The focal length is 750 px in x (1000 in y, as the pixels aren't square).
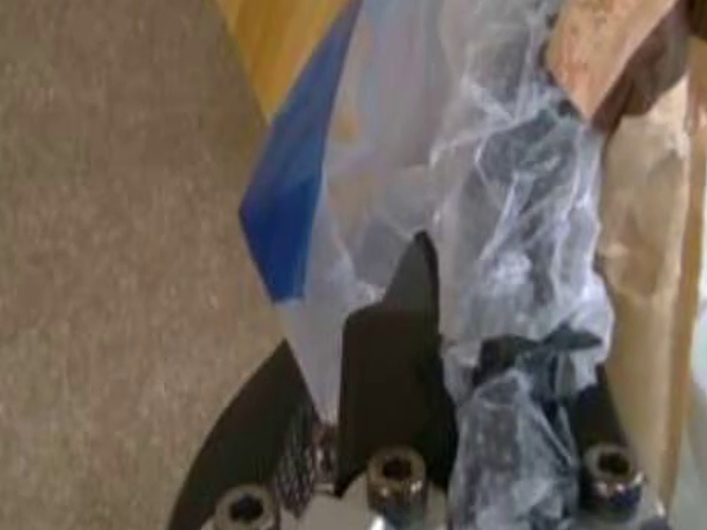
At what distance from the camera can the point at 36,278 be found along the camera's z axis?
1.522ft

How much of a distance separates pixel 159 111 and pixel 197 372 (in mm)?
164

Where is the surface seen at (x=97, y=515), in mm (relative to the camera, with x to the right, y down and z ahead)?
(-141, 104, 416)

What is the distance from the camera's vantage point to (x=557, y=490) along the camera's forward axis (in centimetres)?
9.8

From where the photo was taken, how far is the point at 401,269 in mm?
132

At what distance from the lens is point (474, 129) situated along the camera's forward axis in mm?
118

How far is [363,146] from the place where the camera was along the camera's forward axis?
15.2 cm

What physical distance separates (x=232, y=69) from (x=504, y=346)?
52.4 cm

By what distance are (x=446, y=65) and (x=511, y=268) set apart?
35 millimetres

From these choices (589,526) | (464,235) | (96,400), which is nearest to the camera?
(589,526)

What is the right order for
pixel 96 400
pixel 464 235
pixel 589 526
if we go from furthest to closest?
pixel 96 400, pixel 464 235, pixel 589 526

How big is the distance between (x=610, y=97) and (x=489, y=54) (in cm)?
2.0

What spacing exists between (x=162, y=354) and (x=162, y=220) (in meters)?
0.078

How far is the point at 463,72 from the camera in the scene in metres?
0.123

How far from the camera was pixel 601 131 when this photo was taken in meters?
0.112

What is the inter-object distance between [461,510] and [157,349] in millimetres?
398

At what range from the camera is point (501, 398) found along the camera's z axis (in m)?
0.104

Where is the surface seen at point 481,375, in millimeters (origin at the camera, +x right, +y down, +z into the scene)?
(19, 12, 108)

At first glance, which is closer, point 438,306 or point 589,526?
point 589,526

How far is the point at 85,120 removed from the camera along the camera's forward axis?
530 millimetres

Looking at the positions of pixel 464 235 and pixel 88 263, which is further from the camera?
pixel 88 263

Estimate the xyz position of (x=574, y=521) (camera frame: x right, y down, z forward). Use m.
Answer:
(0.029, 0.025, 0.096)

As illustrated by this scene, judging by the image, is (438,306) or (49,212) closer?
(438,306)
